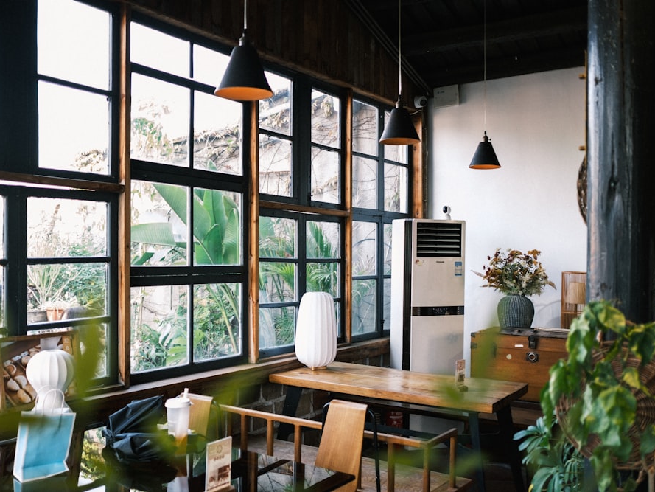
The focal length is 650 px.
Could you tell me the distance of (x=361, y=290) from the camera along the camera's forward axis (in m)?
5.72

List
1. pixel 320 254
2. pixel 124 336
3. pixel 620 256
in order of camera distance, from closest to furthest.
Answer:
pixel 620 256, pixel 124 336, pixel 320 254

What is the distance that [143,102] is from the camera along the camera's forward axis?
3777 mm

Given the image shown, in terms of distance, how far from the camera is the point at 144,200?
3758 millimetres

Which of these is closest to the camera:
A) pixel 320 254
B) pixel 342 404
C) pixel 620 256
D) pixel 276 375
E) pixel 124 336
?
pixel 620 256

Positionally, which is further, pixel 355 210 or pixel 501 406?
pixel 355 210

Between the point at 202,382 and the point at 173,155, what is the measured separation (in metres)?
1.39

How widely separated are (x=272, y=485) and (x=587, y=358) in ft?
3.51

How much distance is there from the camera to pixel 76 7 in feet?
11.2

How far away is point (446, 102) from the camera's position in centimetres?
646

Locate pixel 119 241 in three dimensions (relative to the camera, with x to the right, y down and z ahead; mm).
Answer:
(-1140, -24, 3569)

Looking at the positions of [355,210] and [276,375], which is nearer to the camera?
[276,375]

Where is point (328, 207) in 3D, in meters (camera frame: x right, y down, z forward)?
(0.01, -0.31, 5.27)

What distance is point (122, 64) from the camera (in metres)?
3.58

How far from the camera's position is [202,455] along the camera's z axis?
2367mm

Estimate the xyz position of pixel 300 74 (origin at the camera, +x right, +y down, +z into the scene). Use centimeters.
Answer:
(-21, -130, 498)

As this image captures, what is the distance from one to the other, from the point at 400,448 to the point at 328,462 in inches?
55.5

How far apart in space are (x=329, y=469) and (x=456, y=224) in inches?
135

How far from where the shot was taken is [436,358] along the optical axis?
563cm

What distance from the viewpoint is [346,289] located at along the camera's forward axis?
5.43 meters

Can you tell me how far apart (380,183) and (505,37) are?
1.62m

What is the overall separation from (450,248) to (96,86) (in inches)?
128

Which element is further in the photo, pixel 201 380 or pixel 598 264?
pixel 201 380
